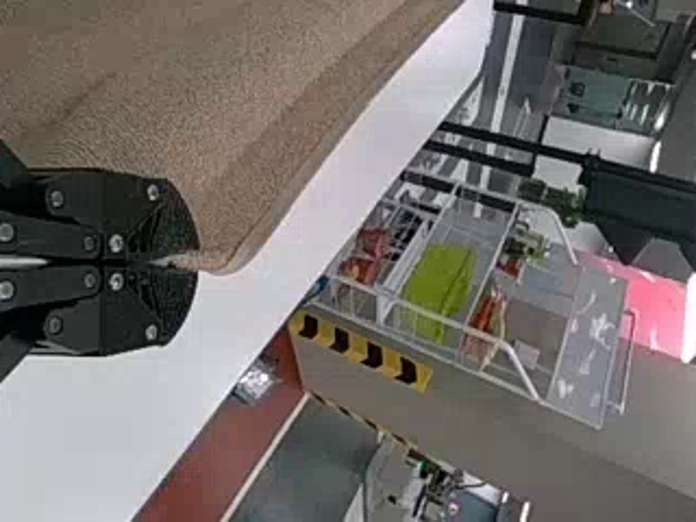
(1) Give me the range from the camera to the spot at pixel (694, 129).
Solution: Approximately 7.345 m.
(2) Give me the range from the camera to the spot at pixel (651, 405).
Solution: Approximately 2.099 m.
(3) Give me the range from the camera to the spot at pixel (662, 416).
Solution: Approximately 2.064 m.
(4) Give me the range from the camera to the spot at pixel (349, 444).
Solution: Approximately 4.769 m.
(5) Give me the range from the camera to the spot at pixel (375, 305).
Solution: Approximately 2.305 m.
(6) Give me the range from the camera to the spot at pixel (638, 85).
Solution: Approximately 9.948 m.
